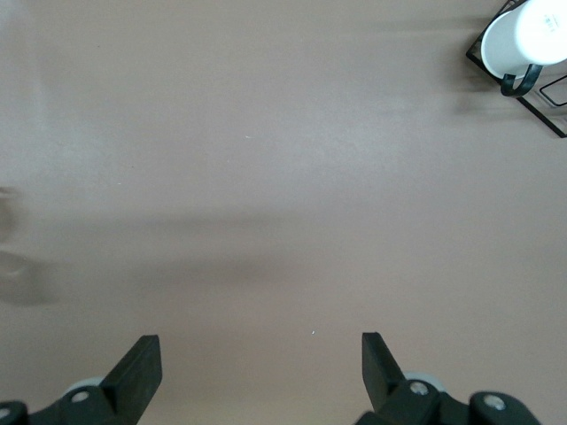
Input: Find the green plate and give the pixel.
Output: green plate not visible
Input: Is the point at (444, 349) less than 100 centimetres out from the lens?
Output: yes
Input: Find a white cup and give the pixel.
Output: (529, 32)
